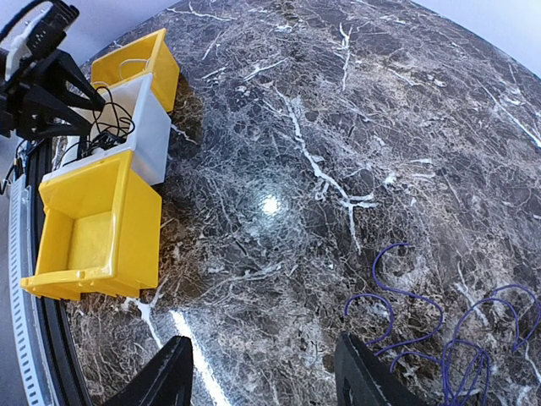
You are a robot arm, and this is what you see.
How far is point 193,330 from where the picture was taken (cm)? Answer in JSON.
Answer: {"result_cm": 23.5}
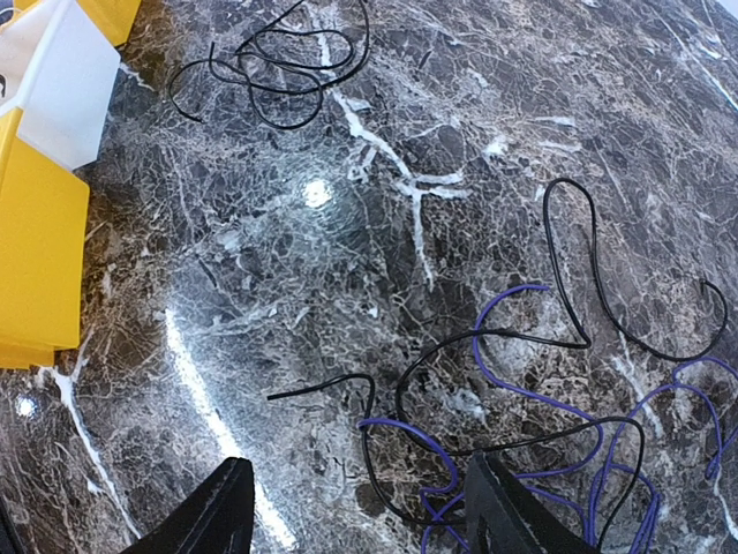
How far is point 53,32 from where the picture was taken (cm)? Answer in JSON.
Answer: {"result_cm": 15.1}
